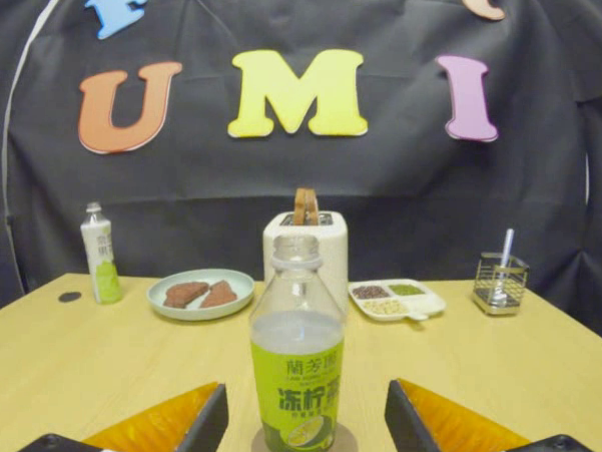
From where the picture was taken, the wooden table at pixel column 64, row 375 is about 11.1 in away.
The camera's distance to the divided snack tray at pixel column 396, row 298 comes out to 20.7 in.
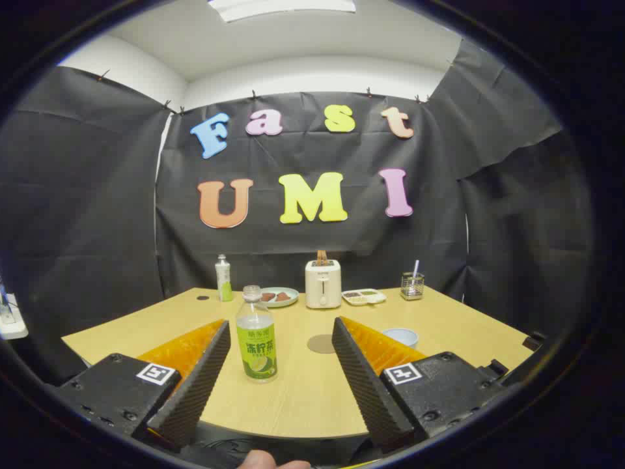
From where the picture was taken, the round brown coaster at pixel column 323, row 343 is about 16.8 in away.
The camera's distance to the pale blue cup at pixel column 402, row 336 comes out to 12.3 in.
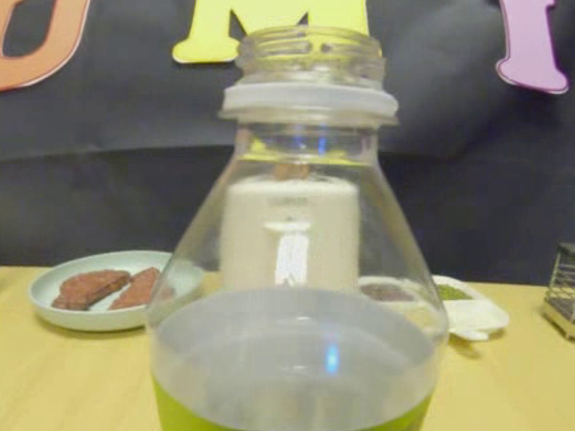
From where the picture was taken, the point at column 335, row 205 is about 3.2 in away.
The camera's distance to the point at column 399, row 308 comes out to 3.0 in.
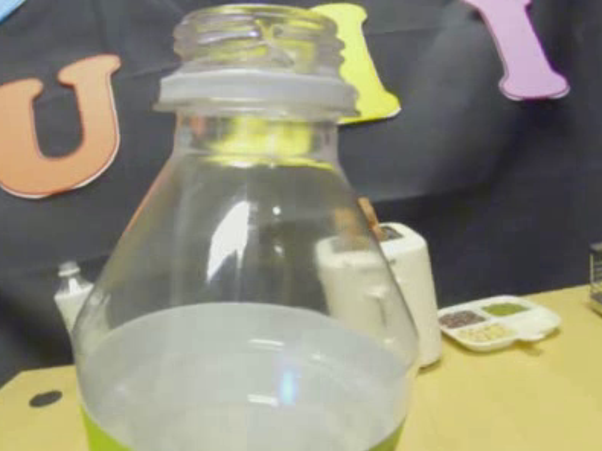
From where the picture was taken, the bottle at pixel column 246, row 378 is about 2.7 in away.
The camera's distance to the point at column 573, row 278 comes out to 34.2 in.
